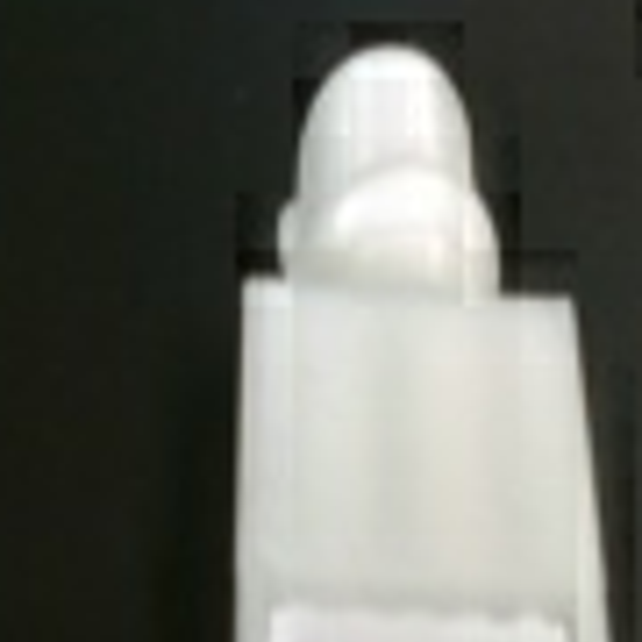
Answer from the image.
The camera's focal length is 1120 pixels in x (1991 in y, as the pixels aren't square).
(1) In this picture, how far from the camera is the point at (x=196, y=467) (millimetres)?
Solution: ~131 millimetres
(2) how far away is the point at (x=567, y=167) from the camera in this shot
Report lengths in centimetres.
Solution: ~16 centimetres
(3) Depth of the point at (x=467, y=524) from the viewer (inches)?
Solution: ~3 inches
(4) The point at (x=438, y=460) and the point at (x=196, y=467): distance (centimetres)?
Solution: ~5 centimetres
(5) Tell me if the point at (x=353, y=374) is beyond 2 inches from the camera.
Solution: yes
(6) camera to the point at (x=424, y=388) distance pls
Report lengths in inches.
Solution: ~3 inches
